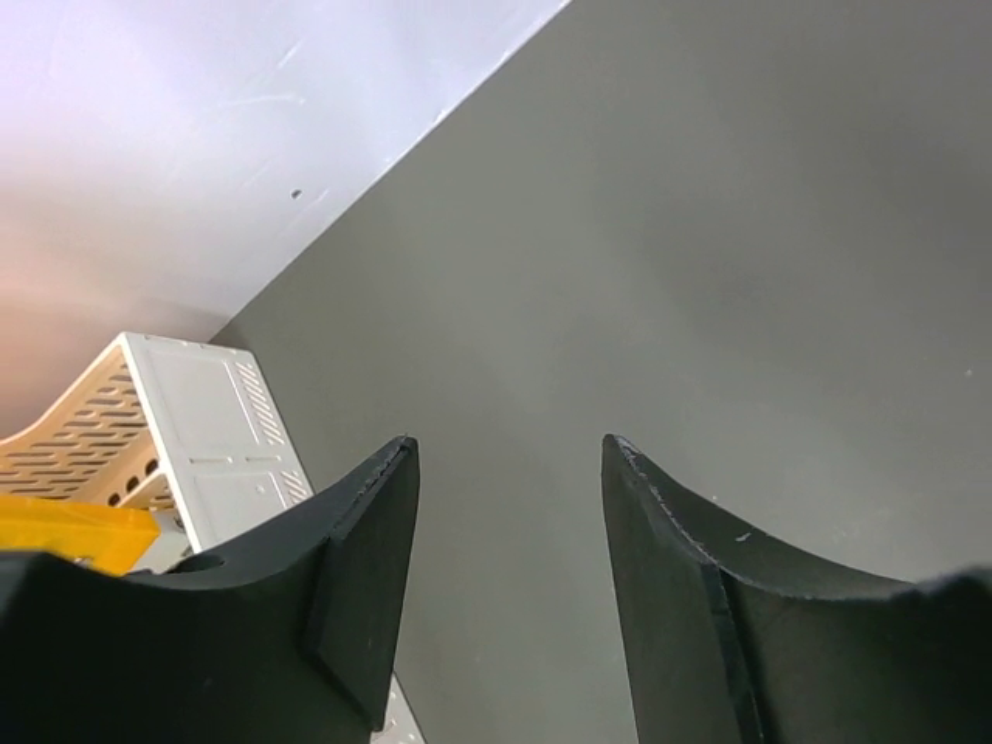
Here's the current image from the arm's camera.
how far ahead of the gripper tips is the white slotted plastic organiser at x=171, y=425 along its axis
Estimated 9.6 centimetres.
Identify whether the white slotted plastic organiser is left or right of the gripper in the image.
Hmm, left.
